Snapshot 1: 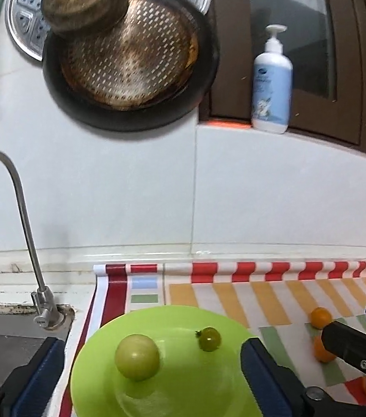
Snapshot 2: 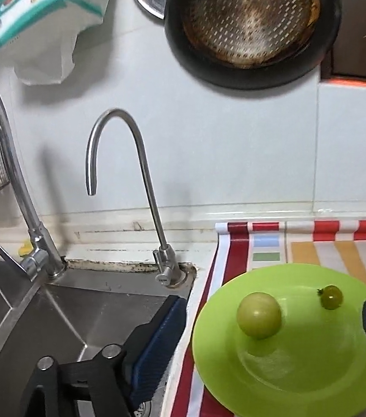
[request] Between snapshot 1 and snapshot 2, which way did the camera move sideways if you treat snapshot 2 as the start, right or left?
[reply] Right.
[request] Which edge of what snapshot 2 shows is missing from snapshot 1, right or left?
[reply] Left.
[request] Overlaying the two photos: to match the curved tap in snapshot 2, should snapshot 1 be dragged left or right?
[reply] Right.
